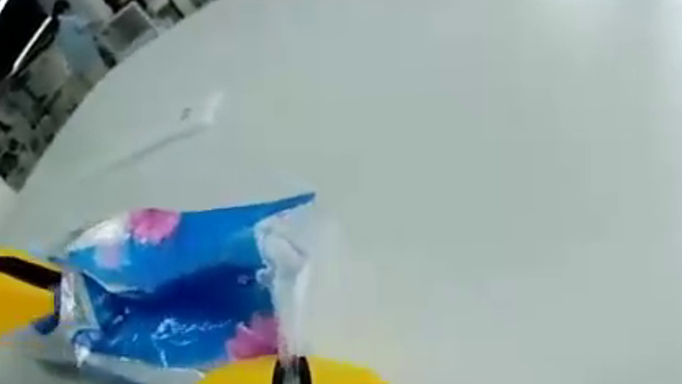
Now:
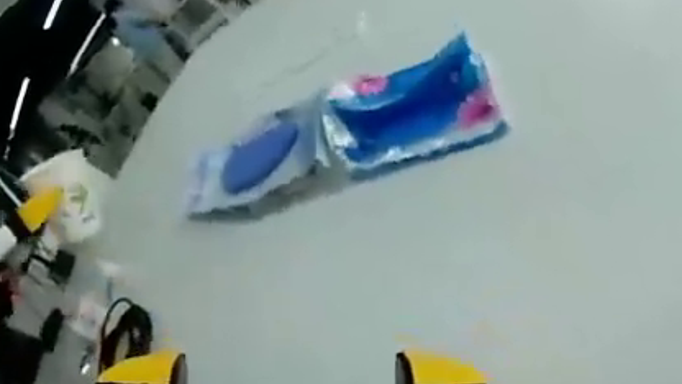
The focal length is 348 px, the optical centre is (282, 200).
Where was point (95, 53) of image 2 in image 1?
[39, 53]
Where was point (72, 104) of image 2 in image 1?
[11, 104]
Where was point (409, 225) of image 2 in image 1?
out of view
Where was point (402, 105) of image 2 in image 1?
[157, 307]
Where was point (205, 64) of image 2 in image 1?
[95, 105]
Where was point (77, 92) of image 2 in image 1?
[17, 93]
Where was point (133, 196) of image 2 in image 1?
hidden
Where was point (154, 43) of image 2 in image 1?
[88, 53]
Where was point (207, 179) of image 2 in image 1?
hidden
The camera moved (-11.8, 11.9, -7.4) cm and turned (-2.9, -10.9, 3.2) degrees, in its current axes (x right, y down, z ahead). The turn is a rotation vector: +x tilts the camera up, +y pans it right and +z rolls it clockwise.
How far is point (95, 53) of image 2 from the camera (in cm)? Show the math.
In image 1: (39, 53)
Lens distortion: too large to triangulate
Estimated depth ~ 441.9 cm
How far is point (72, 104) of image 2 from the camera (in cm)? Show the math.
In image 1: (11, 104)
Lens distortion: too large to triangulate
Estimated depth ~ 465.5 cm
